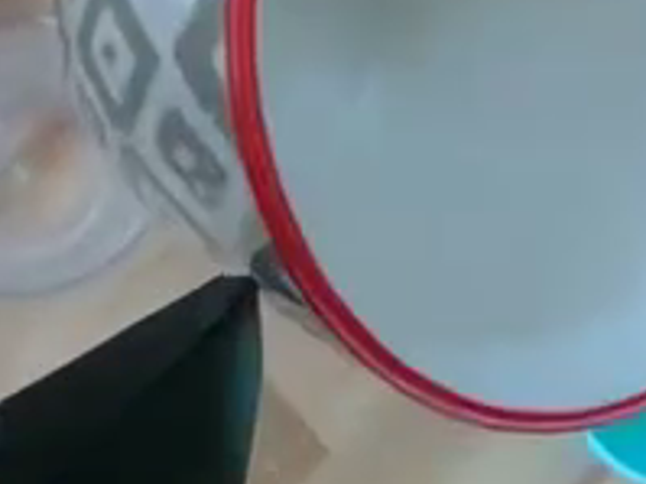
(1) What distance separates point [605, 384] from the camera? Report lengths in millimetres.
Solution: 112mm.
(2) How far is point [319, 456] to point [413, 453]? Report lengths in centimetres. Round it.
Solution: 3cm.
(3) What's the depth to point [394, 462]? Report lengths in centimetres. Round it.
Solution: 38cm.
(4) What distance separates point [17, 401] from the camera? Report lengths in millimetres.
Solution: 79mm.
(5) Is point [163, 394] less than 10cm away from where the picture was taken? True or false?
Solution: True.
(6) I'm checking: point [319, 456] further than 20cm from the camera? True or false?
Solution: True.
